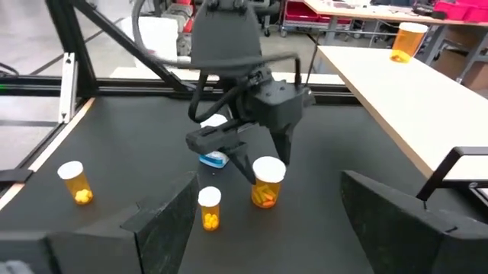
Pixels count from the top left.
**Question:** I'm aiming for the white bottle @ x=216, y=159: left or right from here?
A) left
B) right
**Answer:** A) left

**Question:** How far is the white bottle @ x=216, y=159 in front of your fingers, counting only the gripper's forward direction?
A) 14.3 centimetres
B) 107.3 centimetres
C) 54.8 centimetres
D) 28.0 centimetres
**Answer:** D) 28.0 centimetres

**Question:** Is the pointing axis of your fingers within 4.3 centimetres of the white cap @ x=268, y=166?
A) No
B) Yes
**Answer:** A) No

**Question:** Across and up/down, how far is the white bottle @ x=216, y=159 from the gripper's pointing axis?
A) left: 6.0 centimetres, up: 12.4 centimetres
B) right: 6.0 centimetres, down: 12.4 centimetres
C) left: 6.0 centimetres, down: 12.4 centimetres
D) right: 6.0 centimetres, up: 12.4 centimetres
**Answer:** C) left: 6.0 centimetres, down: 12.4 centimetres

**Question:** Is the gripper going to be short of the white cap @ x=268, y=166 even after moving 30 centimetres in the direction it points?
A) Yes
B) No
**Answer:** B) No

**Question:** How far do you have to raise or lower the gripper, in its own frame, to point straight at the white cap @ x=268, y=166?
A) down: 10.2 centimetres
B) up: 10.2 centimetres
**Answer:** A) down: 10.2 centimetres

